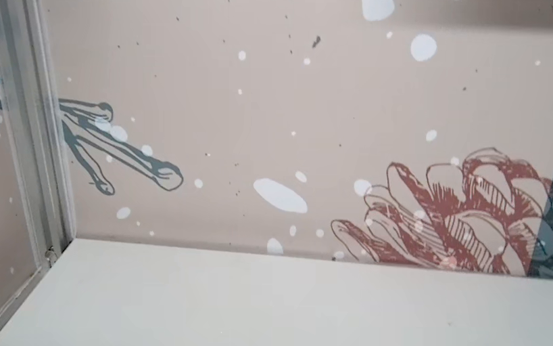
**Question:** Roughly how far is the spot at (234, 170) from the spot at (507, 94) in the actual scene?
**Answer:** About 28.1 centimeters, straight-line.

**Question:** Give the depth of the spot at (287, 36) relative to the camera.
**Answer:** That's 47.0 centimeters.

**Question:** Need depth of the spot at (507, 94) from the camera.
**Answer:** It's roughly 48.4 centimeters from the lens.

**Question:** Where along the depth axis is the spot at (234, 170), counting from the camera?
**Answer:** 51.5 centimeters, roughly.

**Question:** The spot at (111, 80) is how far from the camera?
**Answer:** Looks like 48.5 centimeters.

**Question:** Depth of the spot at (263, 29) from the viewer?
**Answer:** Around 46.8 centimeters.

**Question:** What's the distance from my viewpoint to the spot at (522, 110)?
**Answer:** Estimated at 48.9 centimeters.

